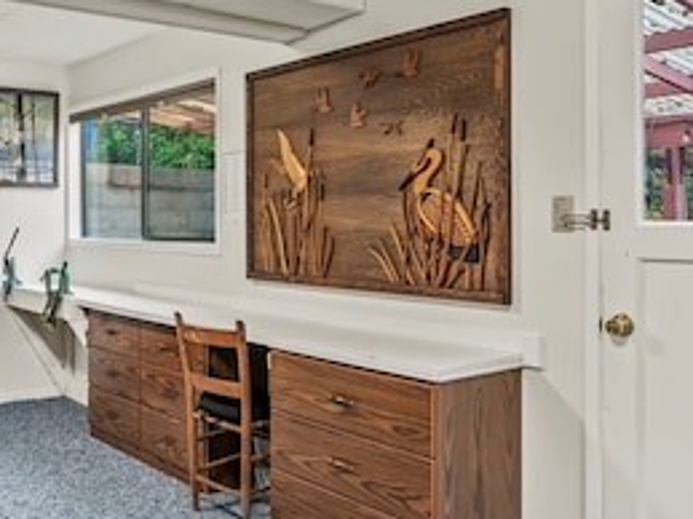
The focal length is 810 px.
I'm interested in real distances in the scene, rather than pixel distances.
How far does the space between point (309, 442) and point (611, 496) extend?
1032 millimetres

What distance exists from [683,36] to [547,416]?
1.29 meters

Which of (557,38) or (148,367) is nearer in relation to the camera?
(557,38)

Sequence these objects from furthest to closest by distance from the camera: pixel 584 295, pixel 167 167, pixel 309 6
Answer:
pixel 167 167 > pixel 309 6 > pixel 584 295

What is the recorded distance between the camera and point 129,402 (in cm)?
431

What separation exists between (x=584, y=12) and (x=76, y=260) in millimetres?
4097

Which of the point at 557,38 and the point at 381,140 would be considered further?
the point at 381,140

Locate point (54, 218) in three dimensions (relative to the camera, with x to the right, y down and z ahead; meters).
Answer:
(-2.17, -0.31, 5.76)

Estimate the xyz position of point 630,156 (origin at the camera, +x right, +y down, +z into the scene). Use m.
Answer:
(0.86, -0.32, 2.74)

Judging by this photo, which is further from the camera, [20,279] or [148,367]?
[20,279]

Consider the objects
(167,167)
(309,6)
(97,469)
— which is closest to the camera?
(309,6)

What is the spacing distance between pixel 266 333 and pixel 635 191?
1447 mm

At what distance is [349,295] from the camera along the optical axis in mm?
3602

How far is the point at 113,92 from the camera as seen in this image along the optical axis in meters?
5.27

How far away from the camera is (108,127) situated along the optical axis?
217 inches

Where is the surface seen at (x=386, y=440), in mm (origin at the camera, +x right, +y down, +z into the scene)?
(118, 610, 2822)

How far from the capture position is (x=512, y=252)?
3.02 m

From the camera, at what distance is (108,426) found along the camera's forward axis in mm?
4499

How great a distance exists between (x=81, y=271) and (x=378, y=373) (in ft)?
11.5

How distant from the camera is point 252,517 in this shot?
11.6 ft

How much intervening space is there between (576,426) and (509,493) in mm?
340

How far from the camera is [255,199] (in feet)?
13.4

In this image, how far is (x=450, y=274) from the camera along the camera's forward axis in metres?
3.19
